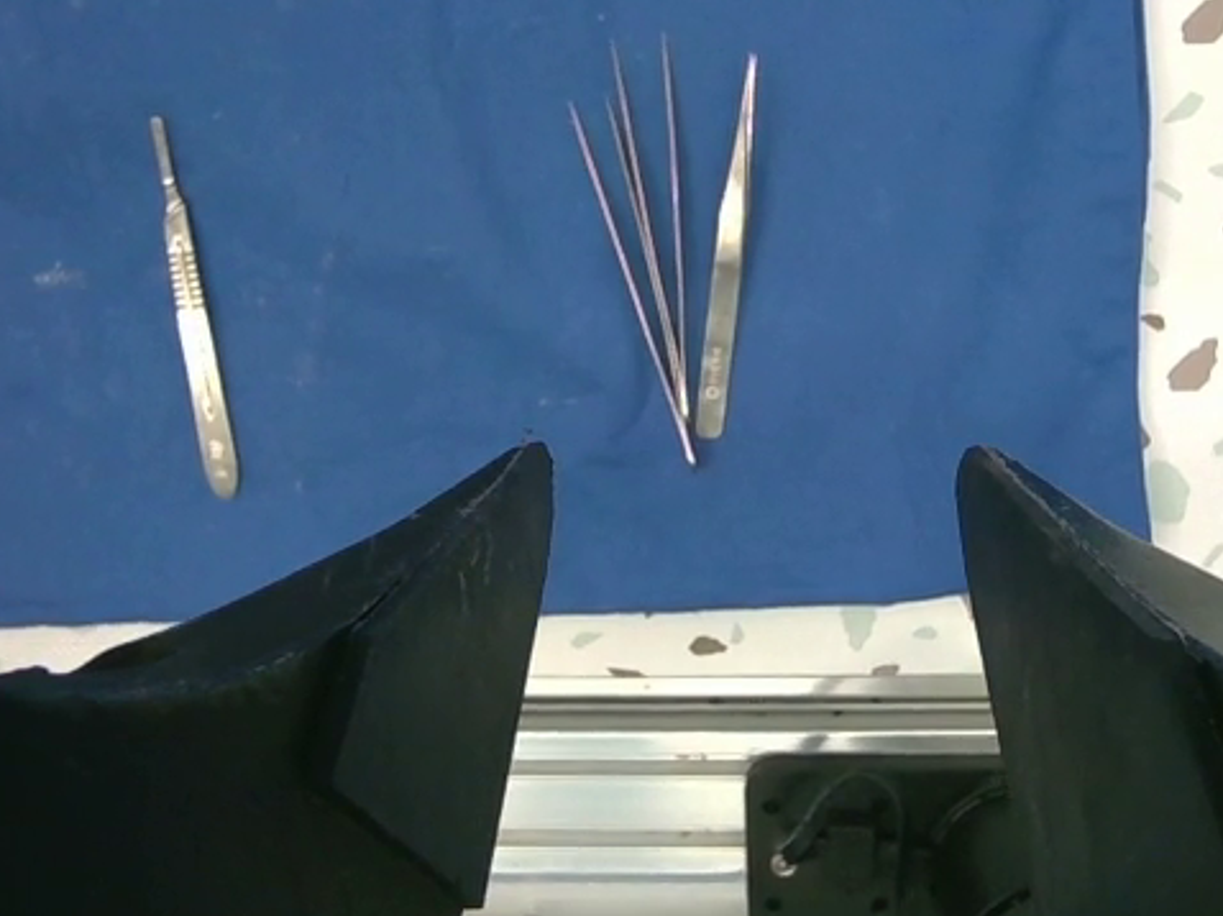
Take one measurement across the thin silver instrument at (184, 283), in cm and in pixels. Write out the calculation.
Real size ~ 13.7 cm
Opposite edges: (151, 119), (227, 497)
Size in pixels = sqrt((227 - 151)**2 + (497 - 119)**2) = 386 px
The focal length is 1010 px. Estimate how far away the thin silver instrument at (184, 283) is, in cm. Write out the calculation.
Depth = focal length * real size / size in pixels = 1010 * 13.7 / 386 = 35.8 cm
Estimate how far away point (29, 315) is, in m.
0.36
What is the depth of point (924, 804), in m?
0.37
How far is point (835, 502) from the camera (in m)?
0.36
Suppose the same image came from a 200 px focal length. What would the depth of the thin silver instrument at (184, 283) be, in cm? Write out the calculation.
Depth = focal length * real size / size in pixels = 200 * 13.7 / 386 = 7.1 cm
